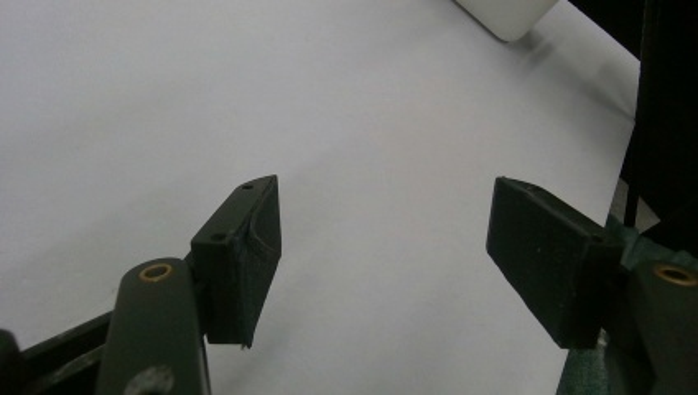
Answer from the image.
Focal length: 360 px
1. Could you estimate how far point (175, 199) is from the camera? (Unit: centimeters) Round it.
The camera is 16 centimeters from point (175, 199).
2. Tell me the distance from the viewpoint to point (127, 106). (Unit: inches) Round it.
I'd estimate 7 inches.
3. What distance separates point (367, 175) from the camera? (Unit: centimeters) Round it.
Maybe 21 centimeters.
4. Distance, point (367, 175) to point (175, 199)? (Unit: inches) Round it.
Roughly 4 inches.
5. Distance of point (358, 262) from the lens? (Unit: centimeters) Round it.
About 18 centimeters from the camera.
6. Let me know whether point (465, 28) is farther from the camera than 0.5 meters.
No
